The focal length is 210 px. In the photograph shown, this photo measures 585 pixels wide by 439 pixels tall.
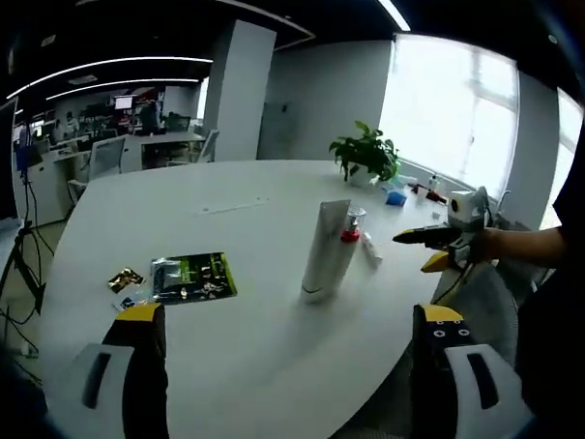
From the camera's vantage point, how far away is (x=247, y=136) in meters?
3.011

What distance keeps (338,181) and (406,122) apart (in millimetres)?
1816

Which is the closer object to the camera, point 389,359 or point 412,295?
point 389,359

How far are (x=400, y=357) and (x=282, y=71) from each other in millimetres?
4372

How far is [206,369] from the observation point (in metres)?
0.195

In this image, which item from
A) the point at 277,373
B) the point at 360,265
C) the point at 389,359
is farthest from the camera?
the point at 360,265

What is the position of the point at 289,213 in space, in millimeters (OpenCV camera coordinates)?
(-9, -20, 647)

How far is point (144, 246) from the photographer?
0.375 m

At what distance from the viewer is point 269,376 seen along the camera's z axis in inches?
8.14

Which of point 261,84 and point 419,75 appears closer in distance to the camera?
point 419,75

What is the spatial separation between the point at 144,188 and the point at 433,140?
2.718 meters

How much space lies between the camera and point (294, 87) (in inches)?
124.45

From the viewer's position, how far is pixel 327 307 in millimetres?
332

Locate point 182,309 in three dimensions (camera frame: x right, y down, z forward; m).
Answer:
(-0.175, 0.145, 0.270)

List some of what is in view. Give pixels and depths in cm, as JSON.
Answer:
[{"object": "small white tube", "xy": [370, 248], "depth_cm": 48.6}, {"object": "small gold sachet", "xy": [125, 278], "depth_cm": 27.8}, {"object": "green packet", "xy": [197, 277], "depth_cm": 33.9}, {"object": "red collar", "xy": [348, 237], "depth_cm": 30.8}, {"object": "potted plant", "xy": [365, 156], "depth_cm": 99.3}, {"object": "white round table", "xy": [228, 370], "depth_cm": 20.2}]

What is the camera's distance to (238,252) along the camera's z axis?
1.416ft

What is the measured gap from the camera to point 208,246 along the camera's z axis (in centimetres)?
42.9

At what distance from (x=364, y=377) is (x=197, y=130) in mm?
5471
